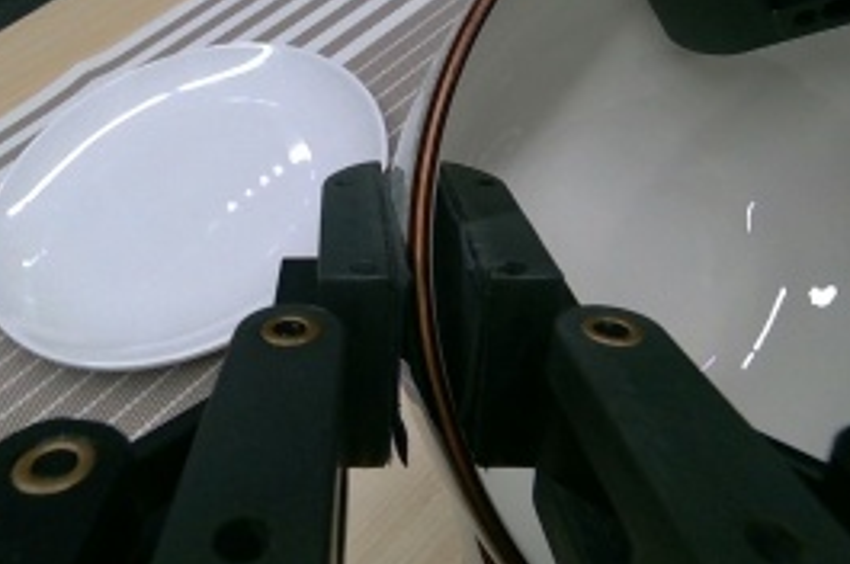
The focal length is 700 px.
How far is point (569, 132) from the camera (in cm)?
13.8
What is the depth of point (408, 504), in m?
0.23
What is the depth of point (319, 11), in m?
0.44
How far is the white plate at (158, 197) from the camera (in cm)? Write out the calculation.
Real size ≈ 20.0 cm
Edges: (27, 346), (317, 56)
Size in pixels = sqrt((317 - 27)^2 + (346 - 56)^2) = 410 px
Distance = focal length * real size / size in pixels = 700 * 20.0 / 410 = 34.1 cm
